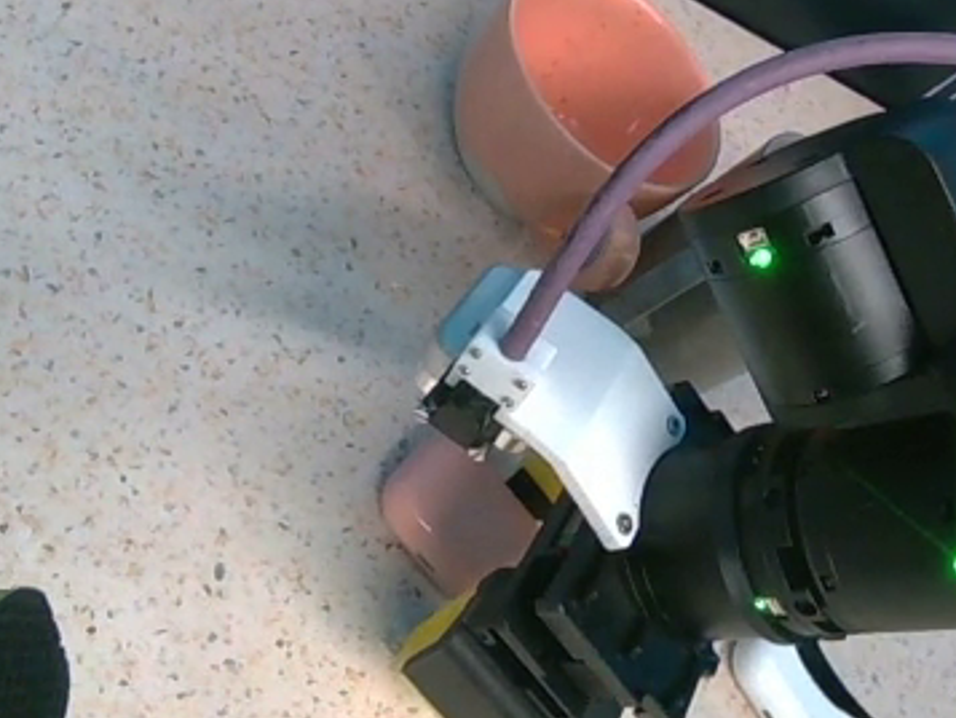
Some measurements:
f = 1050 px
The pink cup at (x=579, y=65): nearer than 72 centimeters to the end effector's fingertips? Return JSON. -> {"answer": true}
